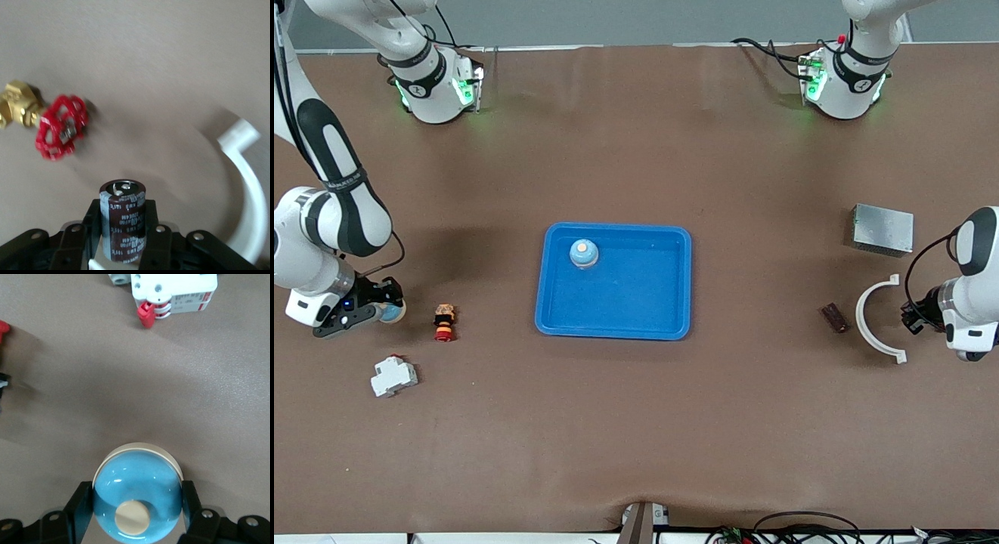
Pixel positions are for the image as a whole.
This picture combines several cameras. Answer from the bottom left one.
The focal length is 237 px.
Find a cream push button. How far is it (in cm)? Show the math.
Pixel: (137, 502)
Edges: (124, 501), (140, 533)
Apparent size = √((140 - 124)² + (533 - 501)²) = 36 px
Physical size ≈ 1.9 cm
Distance from the camera = focal length × physical size / apparent size = 237 × 1.9 / 36 = 12.5 cm
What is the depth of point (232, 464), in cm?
16.5
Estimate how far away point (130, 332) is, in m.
0.16
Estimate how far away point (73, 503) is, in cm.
12.7
